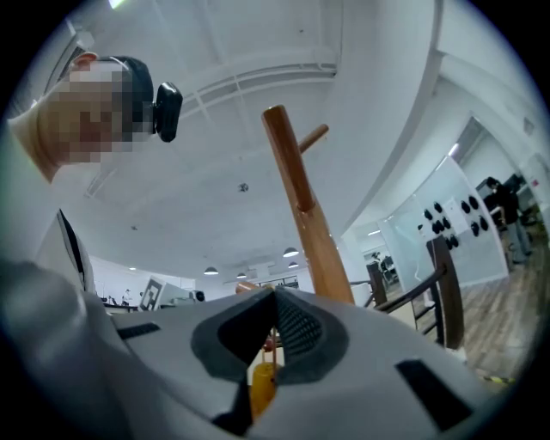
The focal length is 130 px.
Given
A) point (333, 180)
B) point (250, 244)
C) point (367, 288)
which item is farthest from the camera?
point (250, 244)

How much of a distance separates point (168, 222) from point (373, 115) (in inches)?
208.21

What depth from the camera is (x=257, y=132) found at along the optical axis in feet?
6.621

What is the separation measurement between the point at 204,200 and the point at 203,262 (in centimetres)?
416.1

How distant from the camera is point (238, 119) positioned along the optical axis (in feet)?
5.696

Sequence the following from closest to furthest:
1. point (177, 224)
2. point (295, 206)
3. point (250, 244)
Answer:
point (295, 206) → point (177, 224) → point (250, 244)

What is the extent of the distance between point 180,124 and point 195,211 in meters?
2.419

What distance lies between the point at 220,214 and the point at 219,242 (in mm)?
1754

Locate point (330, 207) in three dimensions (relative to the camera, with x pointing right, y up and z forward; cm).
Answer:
(138.3, 35.6, 313.7)

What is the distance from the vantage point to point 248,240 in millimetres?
5137

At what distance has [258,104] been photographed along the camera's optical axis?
1.578 meters

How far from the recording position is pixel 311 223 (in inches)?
5.42

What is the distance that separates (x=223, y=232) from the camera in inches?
176.33

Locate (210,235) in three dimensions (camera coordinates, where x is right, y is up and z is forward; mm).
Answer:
(-2424, -498, 4460)

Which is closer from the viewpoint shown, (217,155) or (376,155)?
(376,155)

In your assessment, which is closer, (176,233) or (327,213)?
(327,213)

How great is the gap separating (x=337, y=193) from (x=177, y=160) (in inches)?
130.37

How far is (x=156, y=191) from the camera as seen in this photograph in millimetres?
2428

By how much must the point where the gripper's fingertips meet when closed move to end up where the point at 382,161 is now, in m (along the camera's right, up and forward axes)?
(1.227, 0.734, 1.048)

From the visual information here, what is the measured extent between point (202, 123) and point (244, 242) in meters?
4.386

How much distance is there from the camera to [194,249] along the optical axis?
497.6 centimetres

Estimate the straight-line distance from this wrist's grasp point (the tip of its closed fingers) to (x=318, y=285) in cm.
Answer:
5.0

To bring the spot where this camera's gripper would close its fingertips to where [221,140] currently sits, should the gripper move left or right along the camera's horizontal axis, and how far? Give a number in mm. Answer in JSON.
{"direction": "left", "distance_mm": 963}

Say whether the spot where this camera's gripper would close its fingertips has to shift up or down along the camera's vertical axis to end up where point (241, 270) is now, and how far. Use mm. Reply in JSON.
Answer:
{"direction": "down", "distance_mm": 2708}

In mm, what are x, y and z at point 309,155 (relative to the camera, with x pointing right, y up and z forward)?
(754, 1464, 2660)

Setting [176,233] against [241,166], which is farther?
[176,233]

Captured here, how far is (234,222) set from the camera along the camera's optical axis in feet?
13.560
